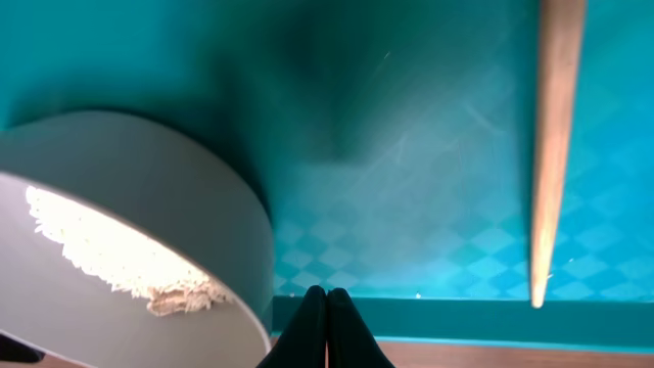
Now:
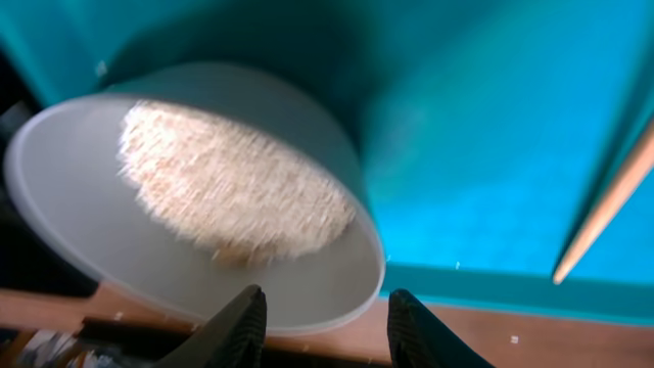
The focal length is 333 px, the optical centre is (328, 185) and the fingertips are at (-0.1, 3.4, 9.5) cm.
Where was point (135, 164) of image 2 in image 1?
[47, 226]
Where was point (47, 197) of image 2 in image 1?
out of view
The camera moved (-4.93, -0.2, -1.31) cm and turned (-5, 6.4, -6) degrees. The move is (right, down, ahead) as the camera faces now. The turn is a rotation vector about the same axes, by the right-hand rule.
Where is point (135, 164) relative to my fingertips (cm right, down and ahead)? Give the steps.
Match in image 1: (47, 226)
Lens distortion: small
Corrected for the turn = (47, 226) rotated by (5, -6.4, 6) degrees = (-24, 165)
Disparity in x = -24 - 135 = -159 px
Pixels from centre = -24 - 328 = -352 px
Depth = (focal length · move right - pixels from centre · move ahead) / disparity = (333 · (-4.93) - (-352) · (-1.31)) / (-159) = (-1641.69 - 461.12) / (-159) = -2102.81 / (-159) = 13.2 cm
Right of the camera = (x - centre x) · depth / focal length = (135 - 328) · 13.2 / 333 = -7.7 cm
Down from the camera = (y - centre y) · depth / focal length = (164 - 185) · 13.2 / 333 = -0.8 cm
From the fingertips = (right, down, depth) - fingertips = (-7.7, -0.8, 13.2) - (-0.1, 3.4, 9.5) = (-7.6, -4.2, 3.7) cm
If I closed now, would that point be between the fingertips? no
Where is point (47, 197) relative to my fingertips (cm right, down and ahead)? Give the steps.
Match in image 1: out of view, so can't triangulate
Depth by eye ≈ 10.9 cm
Right of the camera = (x - centre x) · depth / focal length = (47 - 328) · 10.9 / 333 = -9.2 cm
Down from the camera = (y - centre y) · depth / focal length = (197 - 185) · 10.9 / 333 = 0.4 cm
From the fingertips = (right, down, depth) - fingertips = (-9.2, 0.4, 10.9) - (-0.1, 3.4, 9.5) = (-9.1, -3.0, 1.4) cm
If I closed now, would that point be between the fingertips? no
